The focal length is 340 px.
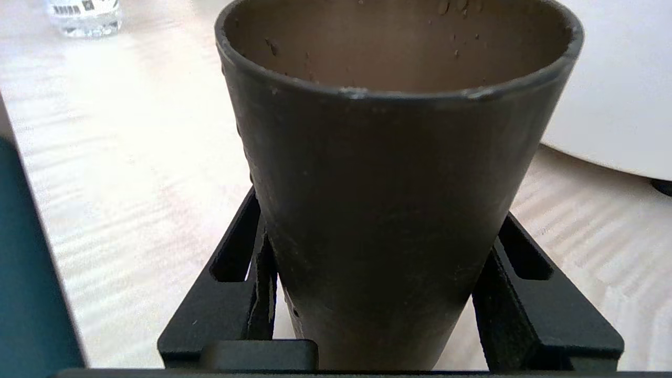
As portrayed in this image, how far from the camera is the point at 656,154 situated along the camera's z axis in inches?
7.22

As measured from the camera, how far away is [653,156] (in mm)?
184

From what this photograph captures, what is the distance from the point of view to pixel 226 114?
25.2cm

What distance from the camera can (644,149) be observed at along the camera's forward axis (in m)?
0.185

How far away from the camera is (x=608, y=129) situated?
194mm

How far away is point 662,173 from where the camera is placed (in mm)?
184
